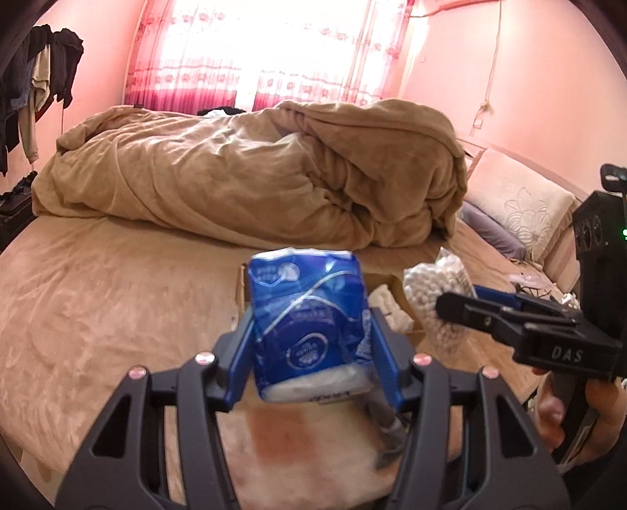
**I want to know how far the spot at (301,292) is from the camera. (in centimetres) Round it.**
11 cm.

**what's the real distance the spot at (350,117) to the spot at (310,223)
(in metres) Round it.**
0.23 m.

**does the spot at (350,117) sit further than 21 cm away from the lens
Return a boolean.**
True

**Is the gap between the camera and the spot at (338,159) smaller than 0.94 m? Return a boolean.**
True

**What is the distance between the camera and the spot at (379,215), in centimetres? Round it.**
53 cm.

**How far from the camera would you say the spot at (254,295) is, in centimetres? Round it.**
11 cm.

